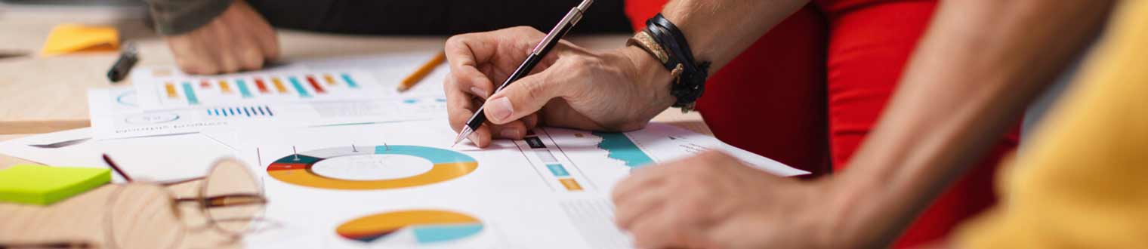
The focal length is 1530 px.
Say which is nearer to the lens: the yellow sticky note at (81,39) or the black leather bracelet. Tell me briefly.
The black leather bracelet, it seems.
How far does point (1065,182) lie from the point of view of this shot in metres? Tell me briefly.
0.70 meters.
Give me the range from the camera to point (998,2). In metres, please. Tell me briefly.
0.82 meters, roughly.
